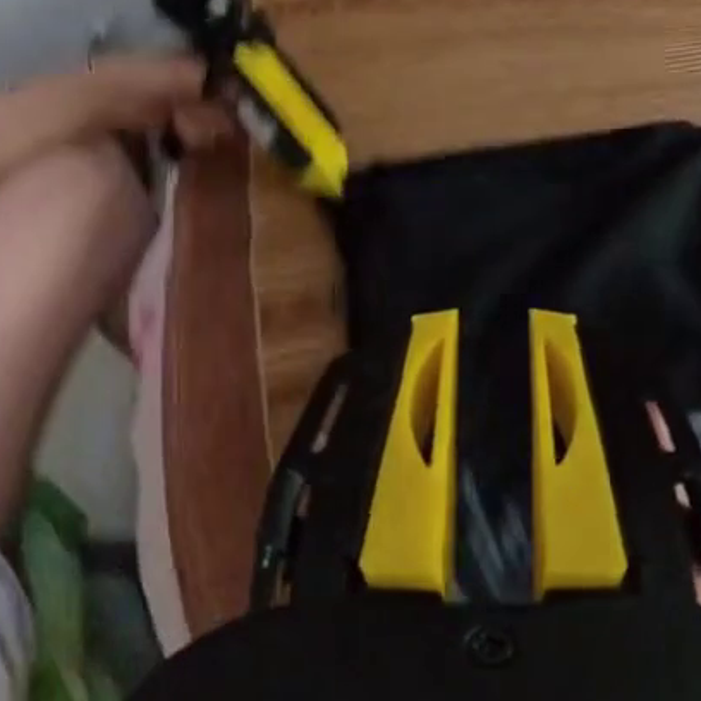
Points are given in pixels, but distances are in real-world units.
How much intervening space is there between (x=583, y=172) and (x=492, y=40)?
378 mm

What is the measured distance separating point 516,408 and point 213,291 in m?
0.33

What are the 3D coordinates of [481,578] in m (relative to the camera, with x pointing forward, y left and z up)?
(0.364, -0.095, -0.185)

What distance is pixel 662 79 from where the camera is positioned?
0.62 metres

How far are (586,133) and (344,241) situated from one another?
37.9 cm

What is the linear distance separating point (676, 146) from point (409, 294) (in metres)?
0.45

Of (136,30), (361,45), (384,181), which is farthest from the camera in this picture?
(136,30)

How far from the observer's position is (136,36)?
1.63 meters

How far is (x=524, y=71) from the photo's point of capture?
0.66m

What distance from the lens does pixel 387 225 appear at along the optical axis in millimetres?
527

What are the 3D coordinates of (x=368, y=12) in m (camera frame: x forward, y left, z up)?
(0.793, -0.001, 0.637)

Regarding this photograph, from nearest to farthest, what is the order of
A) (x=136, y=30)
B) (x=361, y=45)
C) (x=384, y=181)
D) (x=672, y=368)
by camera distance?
(x=672, y=368) → (x=384, y=181) → (x=361, y=45) → (x=136, y=30)

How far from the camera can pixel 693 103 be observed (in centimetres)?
58.9

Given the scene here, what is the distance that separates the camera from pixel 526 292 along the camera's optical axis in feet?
1.51

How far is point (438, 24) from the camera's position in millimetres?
749

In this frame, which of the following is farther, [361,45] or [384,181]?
[361,45]

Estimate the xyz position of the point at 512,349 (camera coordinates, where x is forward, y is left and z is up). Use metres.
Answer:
(0.434, -0.149, -0.002)

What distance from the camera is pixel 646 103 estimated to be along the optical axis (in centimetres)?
59.7

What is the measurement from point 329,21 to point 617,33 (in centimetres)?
57.0

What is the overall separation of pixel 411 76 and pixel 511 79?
0.528 ft

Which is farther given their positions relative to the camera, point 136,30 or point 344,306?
point 136,30

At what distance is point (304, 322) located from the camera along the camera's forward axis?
19.02 inches

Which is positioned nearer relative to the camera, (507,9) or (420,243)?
(420,243)
